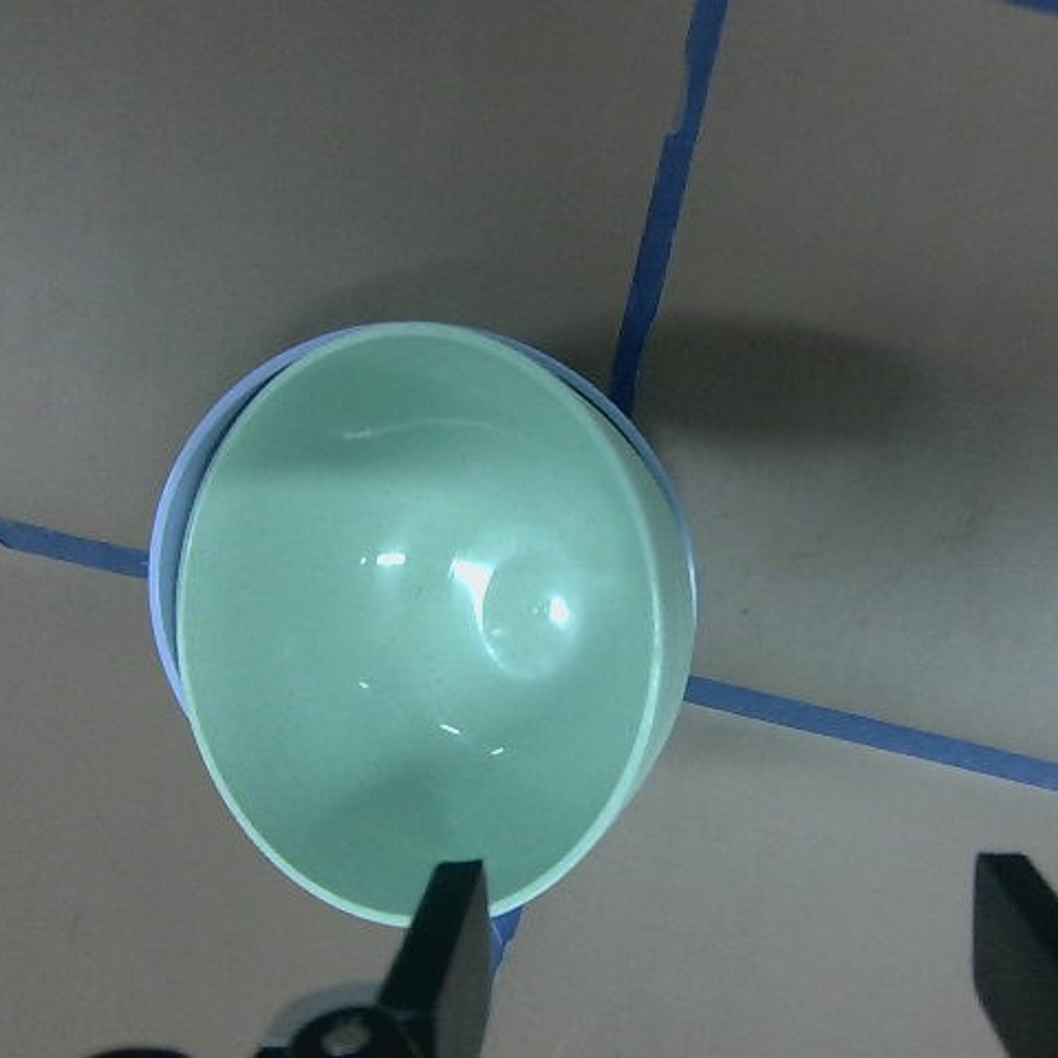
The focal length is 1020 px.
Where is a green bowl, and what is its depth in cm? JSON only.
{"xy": [424, 616], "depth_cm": 33.8}
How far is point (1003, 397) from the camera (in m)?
0.33
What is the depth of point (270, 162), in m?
0.32
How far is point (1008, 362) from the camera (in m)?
0.33
